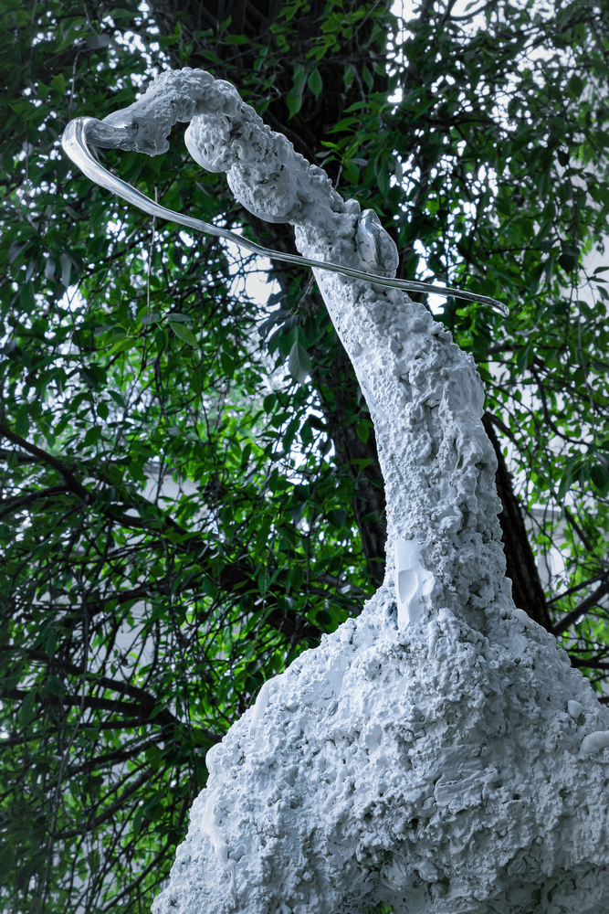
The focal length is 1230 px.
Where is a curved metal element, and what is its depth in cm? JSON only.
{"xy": [152, 208], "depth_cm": 194.3}
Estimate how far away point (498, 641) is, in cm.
209.1
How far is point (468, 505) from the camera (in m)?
2.138
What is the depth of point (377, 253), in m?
2.298
